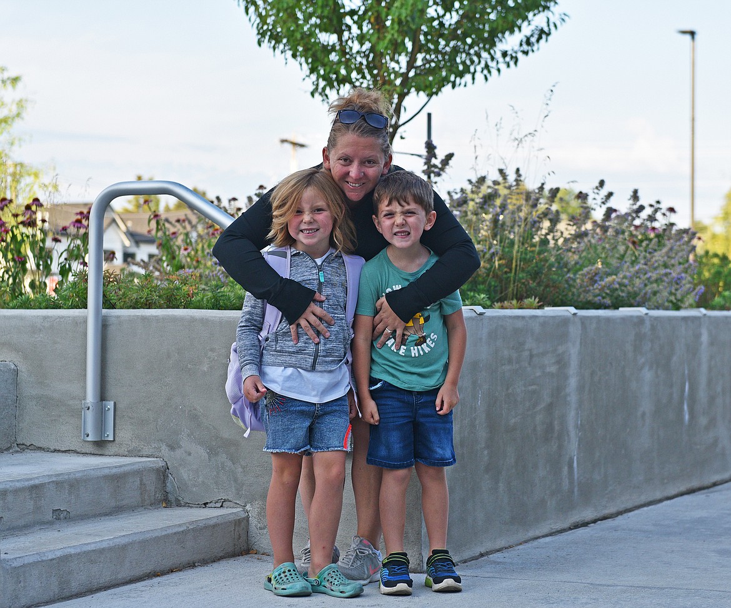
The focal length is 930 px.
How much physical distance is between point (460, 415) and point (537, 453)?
85cm

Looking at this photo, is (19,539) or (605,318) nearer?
(19,539)

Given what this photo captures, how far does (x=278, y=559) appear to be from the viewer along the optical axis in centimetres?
330

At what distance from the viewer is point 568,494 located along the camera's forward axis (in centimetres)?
495

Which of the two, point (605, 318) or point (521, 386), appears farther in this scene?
point (605, 318)

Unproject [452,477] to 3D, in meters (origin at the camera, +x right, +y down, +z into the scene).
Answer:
(0.37, 0.73, 3.95)

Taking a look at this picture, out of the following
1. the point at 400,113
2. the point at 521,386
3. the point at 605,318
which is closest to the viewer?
the point at 521,386

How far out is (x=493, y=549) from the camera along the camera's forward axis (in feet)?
14.0

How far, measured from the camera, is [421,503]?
11.9 feet

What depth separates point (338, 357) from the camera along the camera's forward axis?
3.30 meters

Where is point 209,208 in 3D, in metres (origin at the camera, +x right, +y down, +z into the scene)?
(-0.68, -0.42, 4.06)

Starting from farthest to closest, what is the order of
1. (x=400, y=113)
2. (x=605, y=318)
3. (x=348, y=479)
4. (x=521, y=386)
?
(x=400, y=113)
(x=605, y=318)
(x=521, y=386)
(x=348, y=479)

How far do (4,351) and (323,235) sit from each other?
204 cm

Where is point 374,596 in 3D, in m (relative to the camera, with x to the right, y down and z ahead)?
(0.03, 1.02, 3.26)

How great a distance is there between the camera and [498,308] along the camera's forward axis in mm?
5109

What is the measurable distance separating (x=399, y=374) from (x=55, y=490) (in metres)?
1.43

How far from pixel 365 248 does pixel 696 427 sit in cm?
394

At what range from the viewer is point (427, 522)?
345cm

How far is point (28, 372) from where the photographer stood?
442 cm

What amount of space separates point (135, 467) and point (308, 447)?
1080 mm

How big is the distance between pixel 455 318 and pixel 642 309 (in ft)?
9.11

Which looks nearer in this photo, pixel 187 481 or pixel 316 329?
pixel 316 329

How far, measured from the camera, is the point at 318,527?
3248mm
